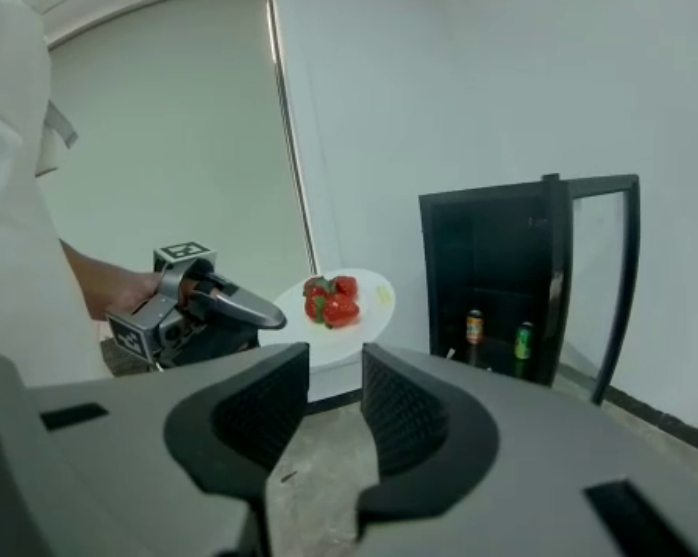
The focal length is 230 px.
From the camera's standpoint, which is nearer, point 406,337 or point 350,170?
point 350,170

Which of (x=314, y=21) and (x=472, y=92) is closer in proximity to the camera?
(x=314, y=21)

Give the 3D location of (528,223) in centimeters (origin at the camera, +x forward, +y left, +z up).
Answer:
(52.7, -47.5, 12.6)

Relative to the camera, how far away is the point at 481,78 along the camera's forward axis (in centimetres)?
86.7

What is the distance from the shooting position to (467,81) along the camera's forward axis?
3.051 feet

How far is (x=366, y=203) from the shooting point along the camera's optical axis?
40.01 inches

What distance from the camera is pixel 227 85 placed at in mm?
828

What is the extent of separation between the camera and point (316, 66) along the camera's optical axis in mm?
783

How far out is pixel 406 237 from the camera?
110.6 centimetres

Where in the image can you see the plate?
[372,294]

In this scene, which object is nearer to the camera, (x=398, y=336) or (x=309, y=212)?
(x=309, y=212)

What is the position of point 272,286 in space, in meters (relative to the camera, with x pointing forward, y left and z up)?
(1.201, 0.397, -0.047)

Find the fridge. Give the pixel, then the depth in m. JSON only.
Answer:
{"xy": [497, 275], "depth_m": 0.811}

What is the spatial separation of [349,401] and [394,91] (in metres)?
1.660

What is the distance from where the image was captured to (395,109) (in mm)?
916

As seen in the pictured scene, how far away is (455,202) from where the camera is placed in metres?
0.602

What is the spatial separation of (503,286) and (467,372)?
2.929ft

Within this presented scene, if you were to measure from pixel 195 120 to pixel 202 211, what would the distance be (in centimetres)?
45.7

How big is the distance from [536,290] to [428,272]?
15.51 inches
